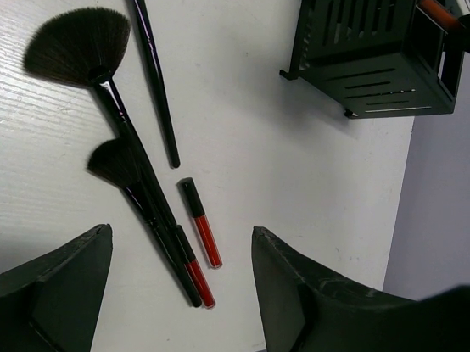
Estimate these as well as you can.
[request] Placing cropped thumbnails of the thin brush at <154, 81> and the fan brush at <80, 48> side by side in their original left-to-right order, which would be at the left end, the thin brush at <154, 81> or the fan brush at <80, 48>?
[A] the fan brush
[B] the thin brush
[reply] A
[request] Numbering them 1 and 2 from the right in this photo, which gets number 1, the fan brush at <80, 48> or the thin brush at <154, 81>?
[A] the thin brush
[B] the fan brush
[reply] A
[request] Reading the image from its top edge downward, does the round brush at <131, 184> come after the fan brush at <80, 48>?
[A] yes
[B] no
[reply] A
